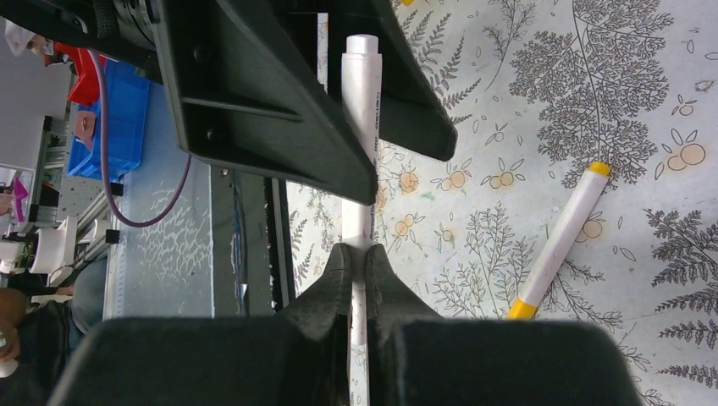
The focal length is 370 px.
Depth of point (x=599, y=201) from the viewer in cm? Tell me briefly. Its depth is about 21.3 cm.
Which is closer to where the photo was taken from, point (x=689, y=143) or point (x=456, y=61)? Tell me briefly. I'd say point (x=689, y=143).
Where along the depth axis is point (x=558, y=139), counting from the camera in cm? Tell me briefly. It's 23.3 cm away.
